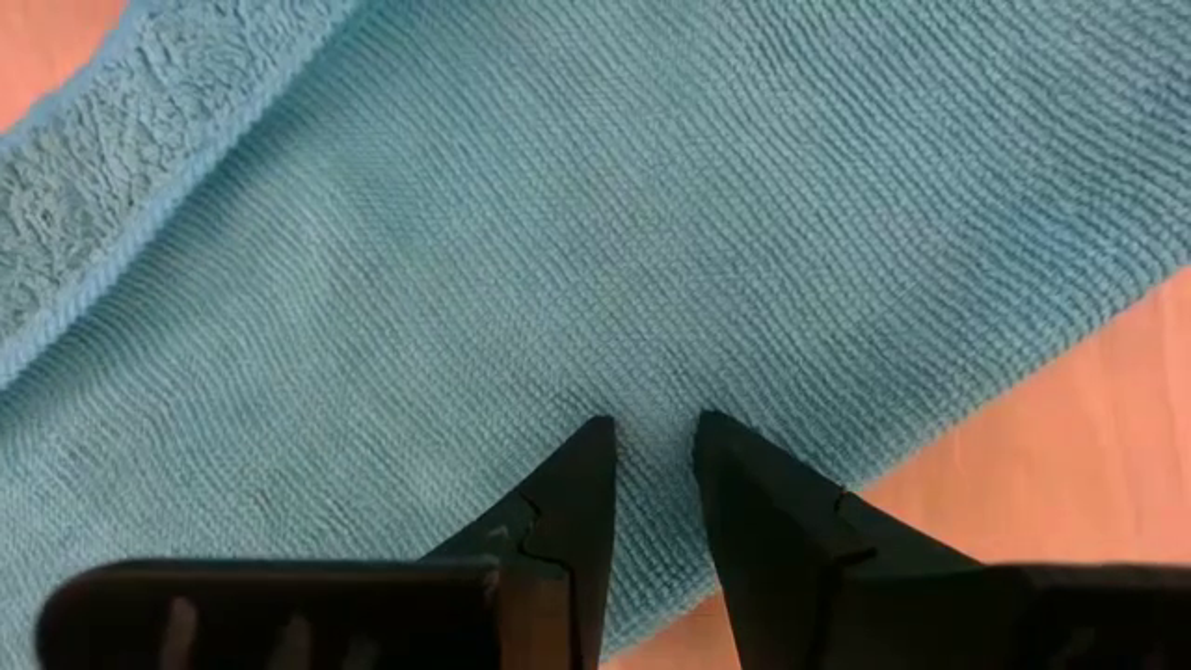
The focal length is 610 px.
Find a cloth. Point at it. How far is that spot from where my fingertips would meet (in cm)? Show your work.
Where the fingertips would meet: at (656, 446), depth: about 11.0 cm
Cloth: at (652, 438), depth: about 10.3 cm
Ahead = object depth - fingertip depth = 10.3 - 11.0 = -0.7 cm
Right of the fingertips: about -0.1 cm
Down from the fingertips: about -0.2 cm
Straight-line distance = sqrt(ahead^2 + right^2 + down^2) = sqrt((-0.7)^2 + (-0.1)^2 + (-0.2)^2) = 0.7 cm
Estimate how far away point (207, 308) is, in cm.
11.3
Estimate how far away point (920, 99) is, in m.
0.10
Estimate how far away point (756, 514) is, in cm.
7.4
